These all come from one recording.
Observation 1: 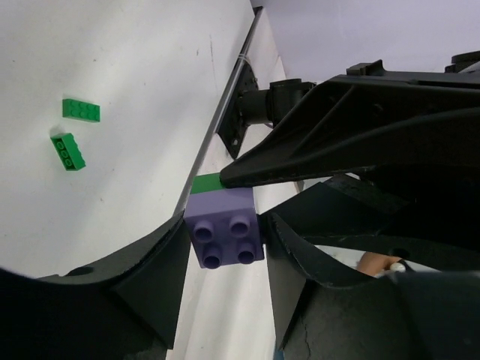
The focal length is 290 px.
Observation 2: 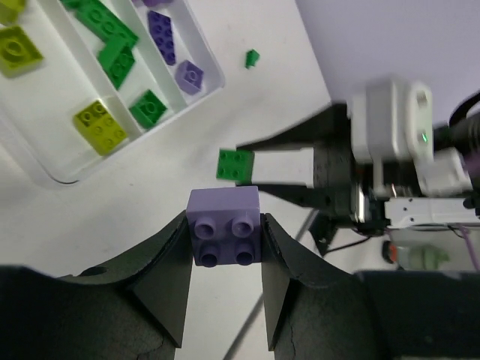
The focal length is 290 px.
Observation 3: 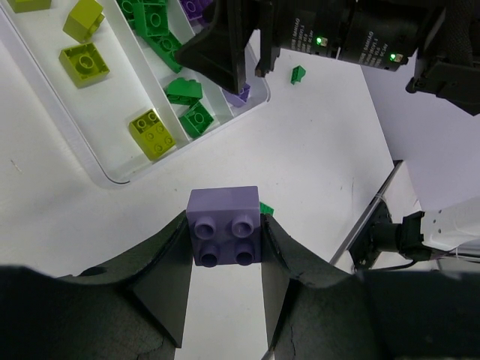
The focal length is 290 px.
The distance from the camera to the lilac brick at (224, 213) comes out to 0.124 m.
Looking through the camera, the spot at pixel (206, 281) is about 0.381 m away.
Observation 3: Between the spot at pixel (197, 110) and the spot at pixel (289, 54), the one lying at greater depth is the spot at pixel (289, 54).
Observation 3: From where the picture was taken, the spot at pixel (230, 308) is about 0.401 m away.
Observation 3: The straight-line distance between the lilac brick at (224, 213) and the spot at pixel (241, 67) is 0.172 m.
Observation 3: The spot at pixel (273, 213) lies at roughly 0.474 m from the camera.
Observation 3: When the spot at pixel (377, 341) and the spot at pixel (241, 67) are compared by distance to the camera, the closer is the spot at pixel (377, 341).
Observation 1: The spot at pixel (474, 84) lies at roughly 0.110 m from the camera.
